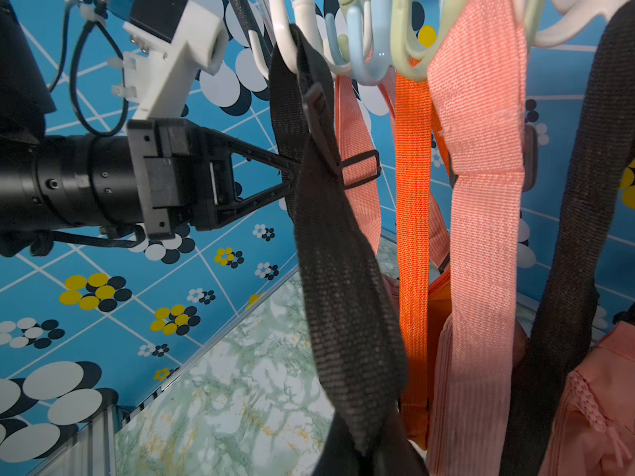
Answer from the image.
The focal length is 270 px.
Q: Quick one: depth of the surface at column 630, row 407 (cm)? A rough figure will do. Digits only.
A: 24
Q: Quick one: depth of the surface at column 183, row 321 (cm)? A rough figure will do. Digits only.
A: 70
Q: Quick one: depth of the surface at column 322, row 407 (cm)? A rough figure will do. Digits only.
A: 48
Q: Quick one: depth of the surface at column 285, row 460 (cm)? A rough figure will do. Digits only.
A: 45
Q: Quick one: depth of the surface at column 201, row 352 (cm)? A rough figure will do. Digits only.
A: 67
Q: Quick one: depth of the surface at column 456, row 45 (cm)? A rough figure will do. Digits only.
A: 9
